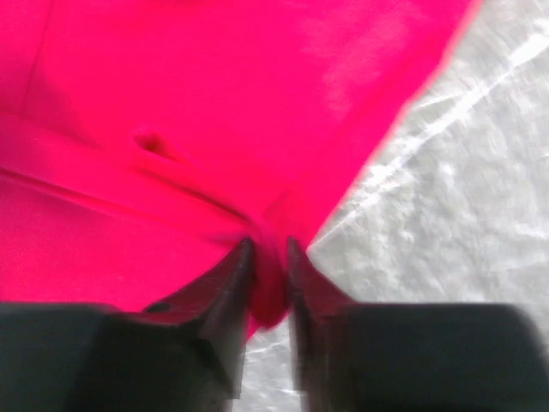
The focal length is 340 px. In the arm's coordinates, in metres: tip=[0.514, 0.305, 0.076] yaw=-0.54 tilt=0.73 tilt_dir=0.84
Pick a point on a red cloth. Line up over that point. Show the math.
Red cloth: pixel (172, 128)
Where the gripper would land: (261, 228)
Gap right in the picture ≈ -0.045 m
Gap up in the picture ≈ 0.054 m
Picture right, in the arm's axes = (cos(yaw), sin(yaw)) = (cos(-0.54), sin(-0.54)) = (0.858, -0.514)
Picture up, in the arm's axes = (-sin(yaw), cos(yaw)) = (0.514, 0.858)
Move = gap right × picture right + gap up × picture up = -0.045 × (0.858, -0.514) + 0.054 × (0.514, 0.858) = (-0.011, 0.069) m
Target = tip + move = (0.514, 0.305) + (-0.011, 0.069) = (0.503, 0.374) m
Length of the move = √((-0.011)² + 0.069²) = 0.070 m
Lined up before the move (within 0.02 m)? 0.070 ≥ 0.02, so no
